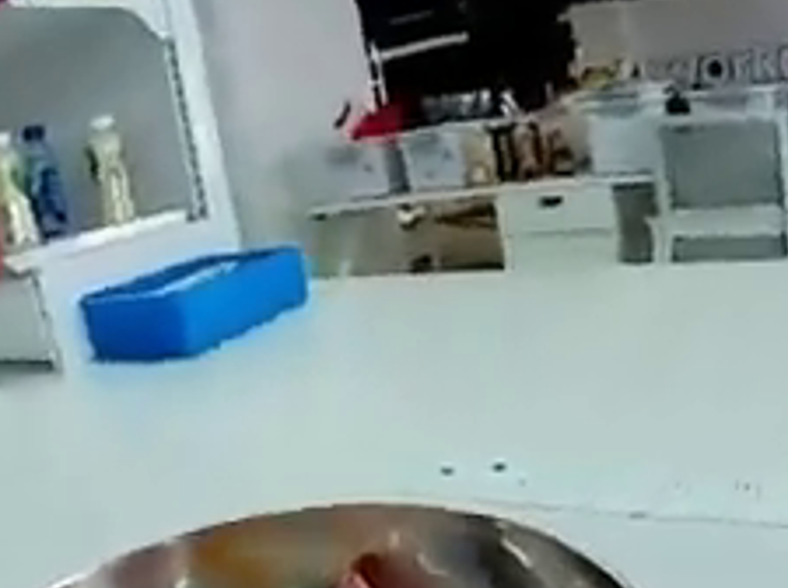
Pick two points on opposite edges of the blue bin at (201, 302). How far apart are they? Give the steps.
True size: about 31.3 cm
Edge pixels: (90, 337), (305, 275)
Apparent size = sqrt((305 - 90)^2 + (337 - 275)^2) = 224 px
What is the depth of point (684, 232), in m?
2.003
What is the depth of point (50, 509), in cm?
52.1
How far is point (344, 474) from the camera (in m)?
0.489
